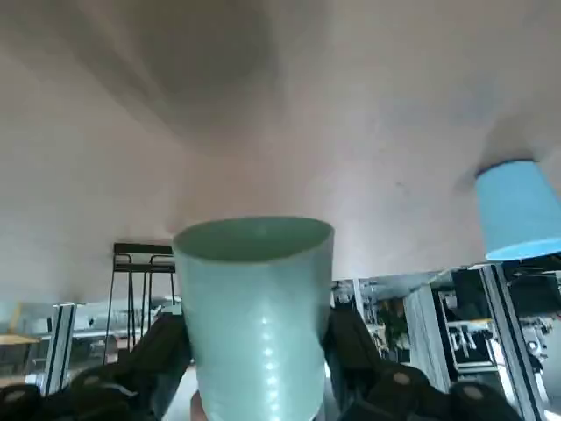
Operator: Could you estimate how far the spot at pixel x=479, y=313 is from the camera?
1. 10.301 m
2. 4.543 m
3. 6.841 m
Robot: 2. 4.543 m
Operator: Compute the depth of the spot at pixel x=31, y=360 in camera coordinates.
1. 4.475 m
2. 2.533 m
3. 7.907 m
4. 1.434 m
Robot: 2. 2.533 m
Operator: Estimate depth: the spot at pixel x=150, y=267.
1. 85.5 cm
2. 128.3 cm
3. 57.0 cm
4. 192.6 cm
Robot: 3. 57.0 cm
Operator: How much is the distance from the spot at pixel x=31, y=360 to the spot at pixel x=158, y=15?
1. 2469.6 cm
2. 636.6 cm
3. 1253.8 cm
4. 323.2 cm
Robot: 4. 323.2 cm
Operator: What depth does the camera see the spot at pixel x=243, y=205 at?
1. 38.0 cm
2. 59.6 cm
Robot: 1. 38.0 cm
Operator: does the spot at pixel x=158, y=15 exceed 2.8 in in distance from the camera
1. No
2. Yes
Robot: 2. Yes
